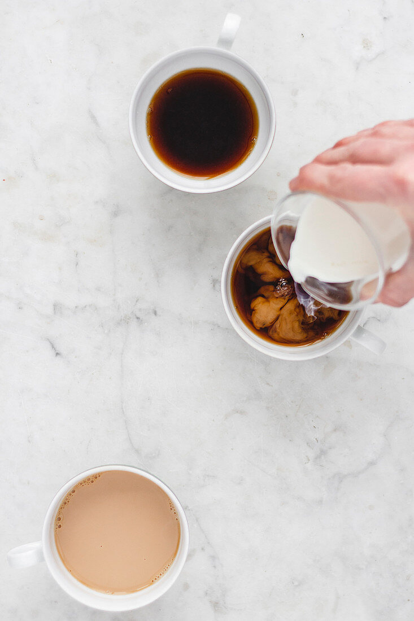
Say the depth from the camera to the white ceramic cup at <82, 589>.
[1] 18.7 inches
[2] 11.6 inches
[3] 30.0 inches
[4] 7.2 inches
1
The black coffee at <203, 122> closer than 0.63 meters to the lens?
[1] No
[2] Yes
2
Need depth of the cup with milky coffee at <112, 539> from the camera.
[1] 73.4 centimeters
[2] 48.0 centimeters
2
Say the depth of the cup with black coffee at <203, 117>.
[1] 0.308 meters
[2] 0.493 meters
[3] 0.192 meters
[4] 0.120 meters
2
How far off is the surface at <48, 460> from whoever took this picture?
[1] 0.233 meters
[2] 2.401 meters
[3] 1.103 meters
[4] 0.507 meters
4
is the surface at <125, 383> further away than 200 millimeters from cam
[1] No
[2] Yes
2
